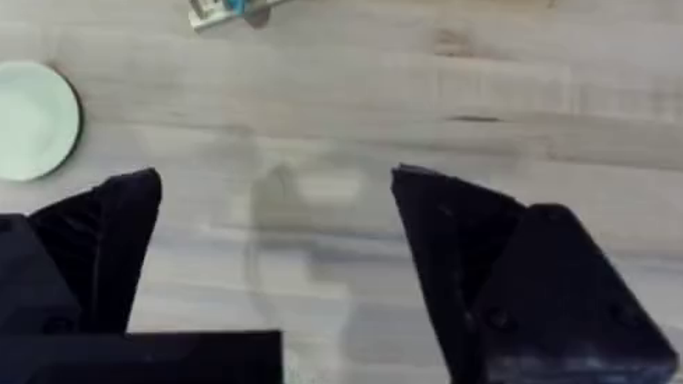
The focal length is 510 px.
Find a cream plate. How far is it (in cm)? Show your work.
Location: (20, 112)
Endpoints: (20, 62), (20, 180)
Size in pixels = 180 − 62 = 118 px
True size ≈ 11.5 cm
Depth = focal length × true size ÷ size in pixels = 510 × 11.5 ÷ 118 = 49.7 cm
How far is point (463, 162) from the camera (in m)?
0.475
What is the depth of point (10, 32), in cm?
49.7
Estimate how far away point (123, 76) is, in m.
0.490
